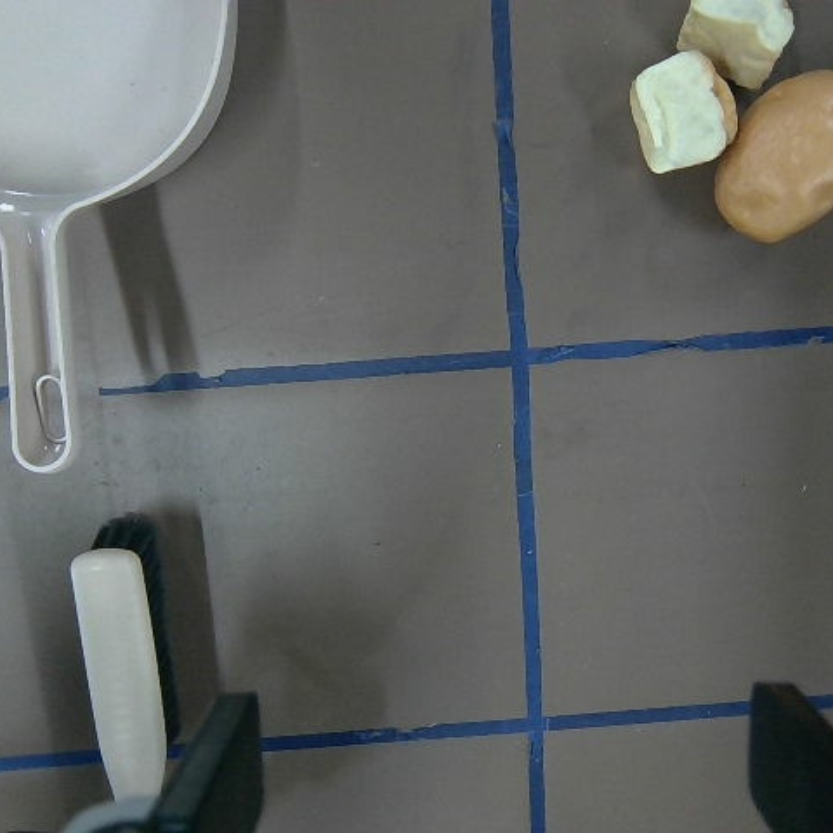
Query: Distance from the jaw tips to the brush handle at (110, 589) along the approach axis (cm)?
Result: Roughly 27.6 cm
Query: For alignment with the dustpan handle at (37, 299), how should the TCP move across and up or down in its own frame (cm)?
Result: 21.5 cm to the left / 8.9 cm up
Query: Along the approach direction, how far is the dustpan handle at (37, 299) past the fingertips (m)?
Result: Roughly 0.256 m
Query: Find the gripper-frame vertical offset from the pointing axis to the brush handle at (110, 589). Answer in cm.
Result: 6.8 cm down
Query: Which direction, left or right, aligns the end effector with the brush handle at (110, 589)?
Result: Left
